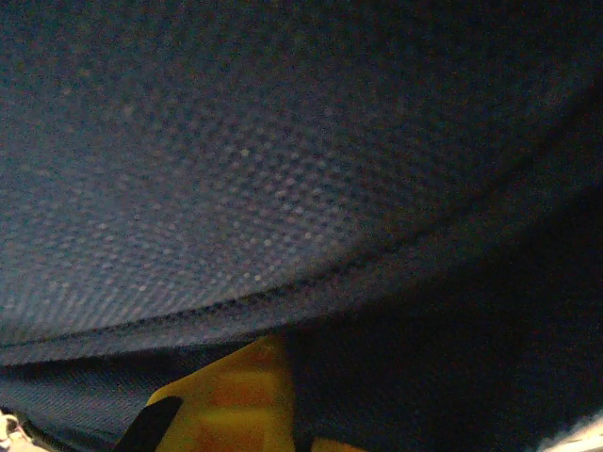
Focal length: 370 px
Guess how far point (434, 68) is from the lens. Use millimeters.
51 millimeters
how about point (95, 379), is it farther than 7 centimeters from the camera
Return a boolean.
true
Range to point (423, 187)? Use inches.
2.3 inches
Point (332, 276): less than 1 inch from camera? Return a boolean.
false
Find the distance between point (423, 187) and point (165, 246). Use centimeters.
4.8 centimeters
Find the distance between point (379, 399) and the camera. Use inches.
2.4 inches
